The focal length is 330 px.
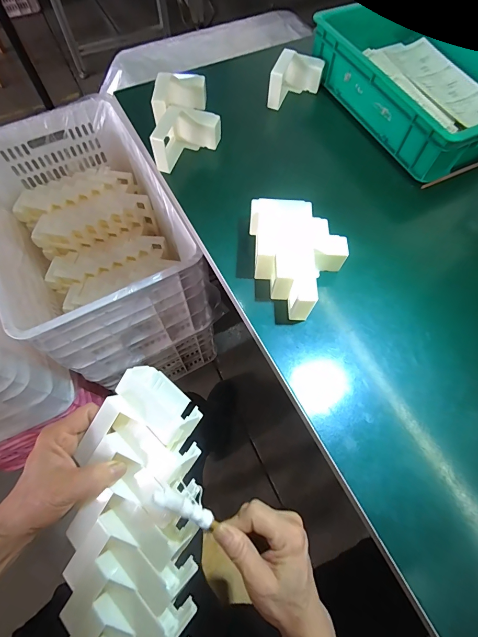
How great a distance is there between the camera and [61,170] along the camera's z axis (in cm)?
85.7

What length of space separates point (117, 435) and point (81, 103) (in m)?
0.807

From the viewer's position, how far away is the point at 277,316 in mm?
393

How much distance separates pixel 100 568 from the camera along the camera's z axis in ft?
0.905

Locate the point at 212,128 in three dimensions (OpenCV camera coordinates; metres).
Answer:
(-0.039, -0.281, 0.481)

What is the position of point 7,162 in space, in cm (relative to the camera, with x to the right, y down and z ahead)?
(-55.7, -37.4, 78.2)

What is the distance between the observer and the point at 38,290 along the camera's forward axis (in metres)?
0.732

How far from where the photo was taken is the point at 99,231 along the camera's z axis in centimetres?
83.4

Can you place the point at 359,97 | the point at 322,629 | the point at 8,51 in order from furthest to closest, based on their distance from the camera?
the point at 8,51 > the point at 359,97 > the point at 322,629

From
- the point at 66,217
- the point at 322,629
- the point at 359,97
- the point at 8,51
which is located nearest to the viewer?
the point at 322,629

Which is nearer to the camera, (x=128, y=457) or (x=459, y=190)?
(x=128, y=457)

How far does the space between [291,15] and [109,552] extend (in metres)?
1.283

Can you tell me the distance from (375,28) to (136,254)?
680 mm

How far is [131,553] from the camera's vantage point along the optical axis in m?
0.292

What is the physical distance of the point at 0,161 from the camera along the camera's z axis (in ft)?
2.523

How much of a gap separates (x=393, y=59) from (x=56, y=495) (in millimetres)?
830

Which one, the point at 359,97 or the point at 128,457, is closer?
the point at 128,457

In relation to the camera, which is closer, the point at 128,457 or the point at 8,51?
the point at 128,457

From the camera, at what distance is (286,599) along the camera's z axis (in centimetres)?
26.3

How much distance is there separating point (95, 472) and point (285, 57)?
0.632m

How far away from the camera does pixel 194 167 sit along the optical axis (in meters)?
0.514

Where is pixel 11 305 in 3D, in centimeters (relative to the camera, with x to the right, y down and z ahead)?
(-39.6, -2.3, 56.6)

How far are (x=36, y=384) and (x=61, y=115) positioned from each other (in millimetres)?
614
